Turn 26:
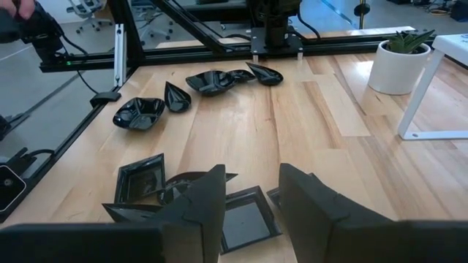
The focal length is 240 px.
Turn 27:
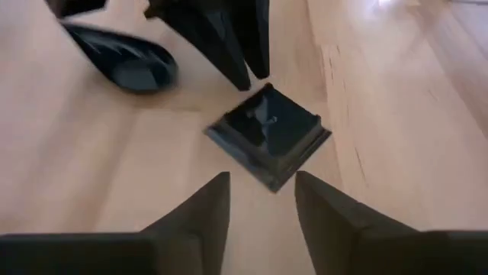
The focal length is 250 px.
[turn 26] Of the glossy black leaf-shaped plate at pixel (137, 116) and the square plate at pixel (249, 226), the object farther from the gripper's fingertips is the glossy black leaf-shaped plate.
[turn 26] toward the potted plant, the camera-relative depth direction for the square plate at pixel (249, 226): farther
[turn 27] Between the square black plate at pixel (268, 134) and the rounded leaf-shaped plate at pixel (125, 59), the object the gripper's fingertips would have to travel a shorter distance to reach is the square black plate.
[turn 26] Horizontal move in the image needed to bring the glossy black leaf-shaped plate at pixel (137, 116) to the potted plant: right.
